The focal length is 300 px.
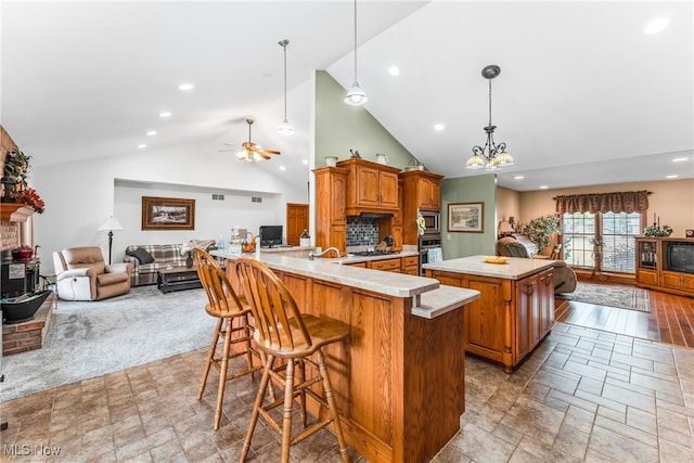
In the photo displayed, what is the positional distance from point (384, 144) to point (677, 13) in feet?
12.6

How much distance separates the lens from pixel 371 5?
10.3 ft

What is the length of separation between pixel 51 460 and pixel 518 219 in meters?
9.90

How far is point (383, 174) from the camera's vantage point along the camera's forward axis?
5145 millimetres

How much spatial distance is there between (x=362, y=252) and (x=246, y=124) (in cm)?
405

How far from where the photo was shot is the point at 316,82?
4719mm

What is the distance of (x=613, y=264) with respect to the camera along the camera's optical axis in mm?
7340

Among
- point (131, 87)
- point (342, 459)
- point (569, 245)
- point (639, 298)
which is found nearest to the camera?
point (342, 459)

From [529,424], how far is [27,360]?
4.38 meters

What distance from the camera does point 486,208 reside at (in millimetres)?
6188

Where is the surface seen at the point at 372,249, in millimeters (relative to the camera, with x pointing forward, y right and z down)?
(5457, 468, 338)

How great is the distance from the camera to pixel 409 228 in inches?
229

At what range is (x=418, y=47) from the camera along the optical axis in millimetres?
3930

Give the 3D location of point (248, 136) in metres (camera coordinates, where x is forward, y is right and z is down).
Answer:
(7.34, -2.42, -2.35)

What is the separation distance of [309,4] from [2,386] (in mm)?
4129

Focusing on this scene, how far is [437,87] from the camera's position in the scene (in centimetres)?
441

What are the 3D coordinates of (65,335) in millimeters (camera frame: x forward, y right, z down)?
(3572, -3380, 1250)

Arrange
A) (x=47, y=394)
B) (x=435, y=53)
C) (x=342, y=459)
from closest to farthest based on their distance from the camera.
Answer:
1. (x=342, y=459)
2. (x=47, y=394)
3. (x=435, y=53)

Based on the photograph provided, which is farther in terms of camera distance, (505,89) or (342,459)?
(505,89)

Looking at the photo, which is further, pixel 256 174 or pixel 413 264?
pixel 256 174

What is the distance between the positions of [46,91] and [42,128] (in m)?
1.35

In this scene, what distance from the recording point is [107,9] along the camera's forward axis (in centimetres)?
186

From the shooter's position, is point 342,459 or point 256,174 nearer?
point 342,459
